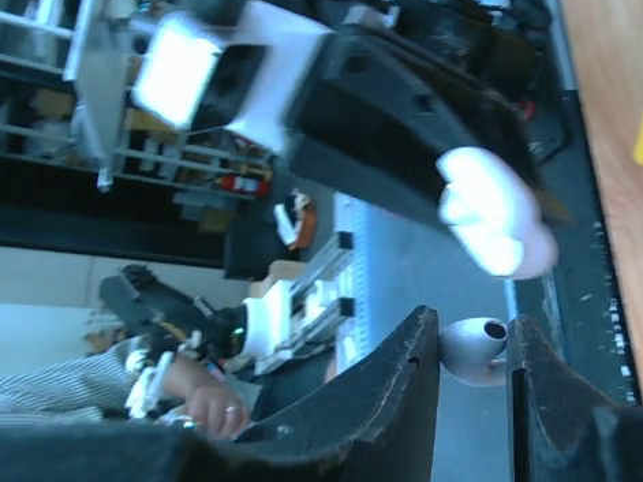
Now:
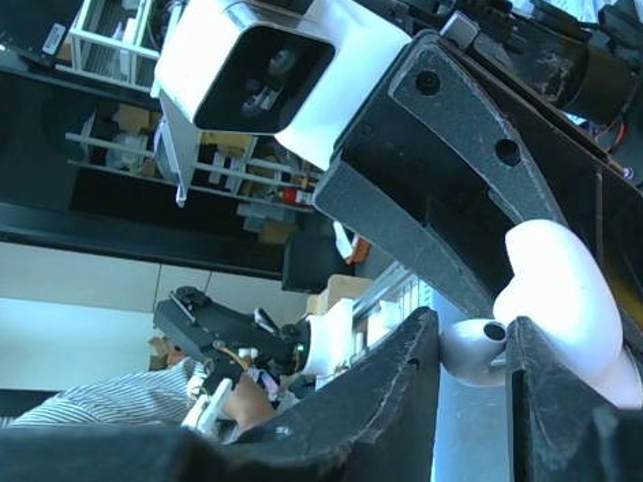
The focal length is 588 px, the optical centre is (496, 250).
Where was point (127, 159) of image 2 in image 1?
[49, 146]
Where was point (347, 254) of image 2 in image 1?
[290, 240]
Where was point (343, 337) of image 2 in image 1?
[280, 319]
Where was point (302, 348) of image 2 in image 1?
[240, 331]
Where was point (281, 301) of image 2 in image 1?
[223, 288]
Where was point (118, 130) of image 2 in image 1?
[36, 116]
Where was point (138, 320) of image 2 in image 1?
[71, 315]
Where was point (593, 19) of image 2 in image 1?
[503, 2]
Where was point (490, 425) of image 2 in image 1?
hidden
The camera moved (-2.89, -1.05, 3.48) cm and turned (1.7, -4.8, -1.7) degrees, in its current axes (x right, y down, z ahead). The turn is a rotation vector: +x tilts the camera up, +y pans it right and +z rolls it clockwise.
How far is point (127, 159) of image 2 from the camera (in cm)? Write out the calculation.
In image 1: (49, 146)
Lens distortion: small
Without the rotation = (49, 146) rotated by (-1.7, 4.8, 1.7) degrees = (127, 158)
Disparity in y = 158 - 159 = -1 px, too small to triangulate
Estimated depth ~ 430.1 cm
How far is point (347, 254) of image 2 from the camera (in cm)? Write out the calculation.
In image 1: (290, 240)
Lens distortion: small
Without the rotation = (290, 240) rotated by (-1.7, 4.8, 1.7) degrees = (344, 252)
Disparity in x = 344 - 347 = -3 px, too small to triangulate
Estimated depth ~ 406.8 cm
